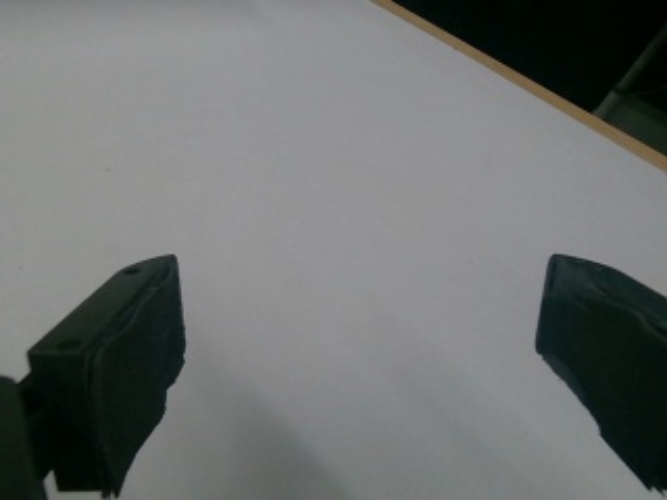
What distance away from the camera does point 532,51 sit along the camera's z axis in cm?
159.7

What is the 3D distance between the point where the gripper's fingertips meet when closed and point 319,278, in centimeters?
6.9

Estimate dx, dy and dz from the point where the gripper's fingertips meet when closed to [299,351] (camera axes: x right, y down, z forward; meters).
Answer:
(-0.017, 0.028, 0.042)

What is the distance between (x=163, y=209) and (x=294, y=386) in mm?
90

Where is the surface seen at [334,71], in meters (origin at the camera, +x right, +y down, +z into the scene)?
(0.001, -0.123, 0.313)

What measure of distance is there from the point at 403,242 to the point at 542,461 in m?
0.101

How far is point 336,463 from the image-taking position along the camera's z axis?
0.133 meters

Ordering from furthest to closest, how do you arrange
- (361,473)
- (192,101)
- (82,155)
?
(192,101) > (82,155) > (361,473)

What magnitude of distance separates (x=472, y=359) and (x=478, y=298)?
0.107 ft

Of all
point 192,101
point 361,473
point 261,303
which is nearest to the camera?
point 361,473

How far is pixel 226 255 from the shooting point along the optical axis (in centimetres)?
17.5

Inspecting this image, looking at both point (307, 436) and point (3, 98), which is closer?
point (307, 436)

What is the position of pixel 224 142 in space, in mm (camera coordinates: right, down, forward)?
(-54, -53, 223)

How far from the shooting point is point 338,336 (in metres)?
0.164

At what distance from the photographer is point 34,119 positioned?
0.644ft

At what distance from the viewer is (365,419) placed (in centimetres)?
14.5

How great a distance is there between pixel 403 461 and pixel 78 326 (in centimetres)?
10.7

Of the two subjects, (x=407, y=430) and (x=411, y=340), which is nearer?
(x=407, y=430)

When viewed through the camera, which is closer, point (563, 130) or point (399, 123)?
point (399, 123)

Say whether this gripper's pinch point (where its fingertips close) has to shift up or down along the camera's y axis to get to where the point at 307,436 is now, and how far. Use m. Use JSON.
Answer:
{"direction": "down", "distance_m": 0.050}

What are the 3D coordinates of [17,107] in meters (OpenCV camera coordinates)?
(-0.142, -0.064, 0.199)

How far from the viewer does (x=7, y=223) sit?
0.513 feet

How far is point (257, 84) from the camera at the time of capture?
0.891 feet

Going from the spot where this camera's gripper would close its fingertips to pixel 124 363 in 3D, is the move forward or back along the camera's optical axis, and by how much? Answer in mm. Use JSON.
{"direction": "back", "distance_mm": 44}

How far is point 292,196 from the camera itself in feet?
0.687

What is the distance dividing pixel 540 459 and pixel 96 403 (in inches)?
5.71

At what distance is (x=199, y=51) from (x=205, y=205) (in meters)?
0.142
